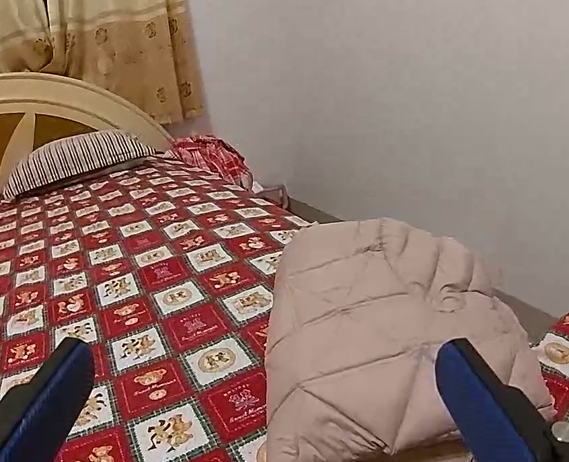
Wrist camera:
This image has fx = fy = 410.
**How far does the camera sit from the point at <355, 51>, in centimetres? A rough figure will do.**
161 cm

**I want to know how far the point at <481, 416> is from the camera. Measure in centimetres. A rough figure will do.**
8 cm

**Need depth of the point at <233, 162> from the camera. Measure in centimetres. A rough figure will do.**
183 cm

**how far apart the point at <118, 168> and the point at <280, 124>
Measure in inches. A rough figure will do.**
41 in

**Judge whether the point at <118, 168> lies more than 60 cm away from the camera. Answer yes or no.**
yes

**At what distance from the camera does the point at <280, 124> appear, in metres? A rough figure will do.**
2.29 m

